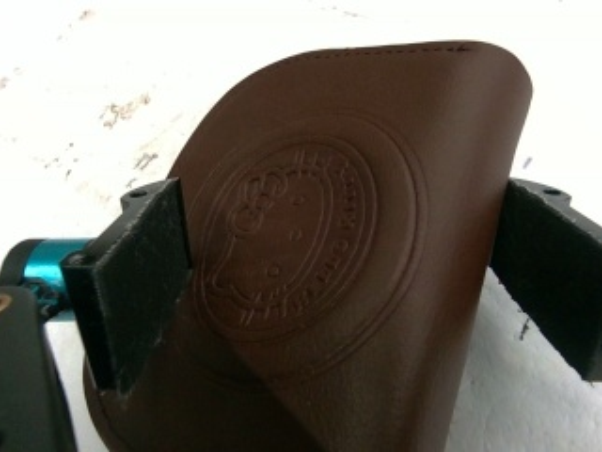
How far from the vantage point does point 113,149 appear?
0.152 meters

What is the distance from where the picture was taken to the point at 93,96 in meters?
0.168

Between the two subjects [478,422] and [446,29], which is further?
[446,29]

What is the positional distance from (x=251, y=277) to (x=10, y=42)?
0.646 feet

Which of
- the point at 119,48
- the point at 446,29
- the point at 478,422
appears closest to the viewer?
the point at 478,422

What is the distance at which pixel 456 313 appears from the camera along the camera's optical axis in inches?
2.97

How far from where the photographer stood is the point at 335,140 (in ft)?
0.311

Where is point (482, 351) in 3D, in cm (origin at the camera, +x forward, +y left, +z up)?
(9.8, -4.4, -3.0)

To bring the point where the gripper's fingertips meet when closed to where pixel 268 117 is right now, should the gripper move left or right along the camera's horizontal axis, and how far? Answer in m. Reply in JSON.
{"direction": "left", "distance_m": 0.019}

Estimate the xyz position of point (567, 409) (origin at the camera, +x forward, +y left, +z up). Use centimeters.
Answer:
(8.9, -5.9, -4.1)

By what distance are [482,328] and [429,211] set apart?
0.040 m

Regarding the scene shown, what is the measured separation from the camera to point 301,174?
0.313 feet

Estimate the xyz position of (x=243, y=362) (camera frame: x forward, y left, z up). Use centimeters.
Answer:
(8.3, 1.2, -2.8)

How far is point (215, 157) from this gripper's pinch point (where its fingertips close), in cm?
4.4

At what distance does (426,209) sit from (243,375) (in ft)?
0.161

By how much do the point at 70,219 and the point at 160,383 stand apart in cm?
7.8

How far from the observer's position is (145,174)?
14.3 centimetres

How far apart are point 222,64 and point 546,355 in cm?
14.7

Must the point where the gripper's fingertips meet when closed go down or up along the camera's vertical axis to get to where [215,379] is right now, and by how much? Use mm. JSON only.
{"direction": "down", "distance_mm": 23}

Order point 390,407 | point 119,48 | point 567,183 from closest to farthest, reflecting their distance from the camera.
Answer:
point 390,407 < point 567,183 < point 119,48

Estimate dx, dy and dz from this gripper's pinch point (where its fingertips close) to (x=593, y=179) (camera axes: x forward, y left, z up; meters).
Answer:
(0.001, -0.072, 0.022)

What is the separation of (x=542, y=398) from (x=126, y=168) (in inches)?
5.59

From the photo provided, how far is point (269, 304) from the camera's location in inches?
3.37

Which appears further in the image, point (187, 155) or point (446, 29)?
point (446, 29)

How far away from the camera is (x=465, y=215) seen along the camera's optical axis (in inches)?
3.17

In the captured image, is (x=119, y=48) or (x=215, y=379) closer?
(x=215, y=379)

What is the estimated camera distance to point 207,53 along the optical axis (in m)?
0.168
